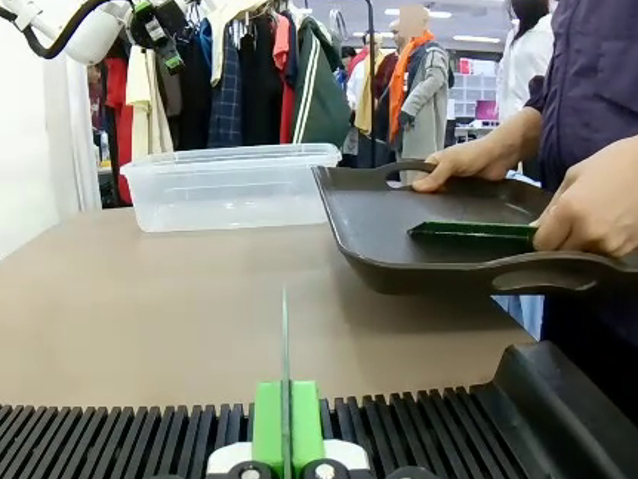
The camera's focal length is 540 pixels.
**Question:** distance from camera to pixel <230, 68>?
[1] 42 cm [2] 186 cm [3] 114 cm [4] 69 cm
**Answer:** [2] 186 cm

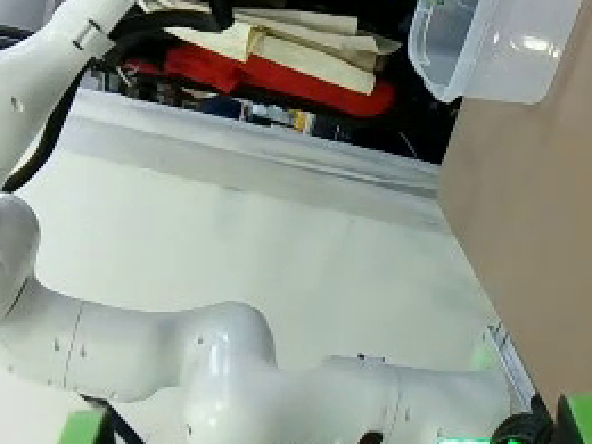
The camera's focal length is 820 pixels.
**Question:** distance from camera to pixel <3, 7>?
[1] 351 cm [2] 497 cm [3] 994 cm [4] 703 cm
**Answer:** [2] 497 cm

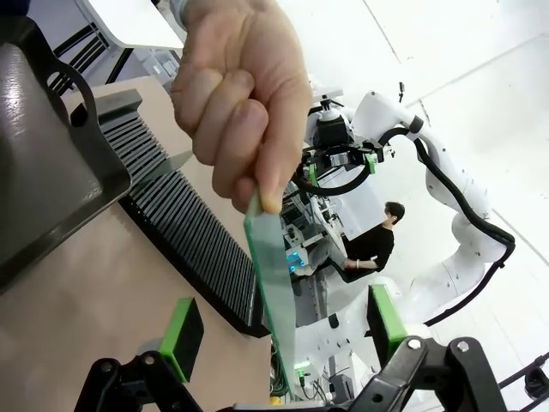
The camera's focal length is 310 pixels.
**Question:** distance from camera to pixel <405, 101>?
[1] 545 cm [2] 387 cm
**Answer:** [2] 387 cm

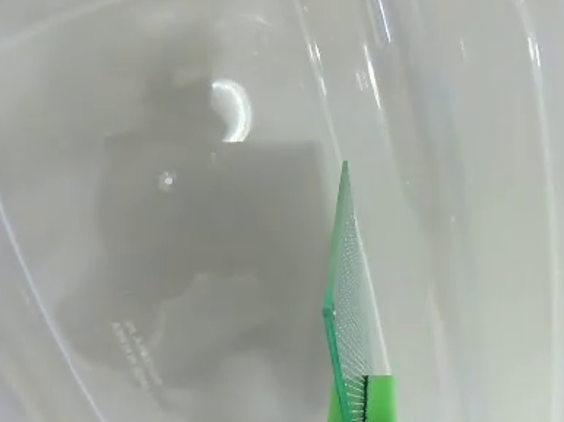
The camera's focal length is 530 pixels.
**Question:** distance from camera to pixel <141, 18>?
[1] 54 cm [2] 16 cm [3] 29 cm
**Answer:** [2] 16 cm

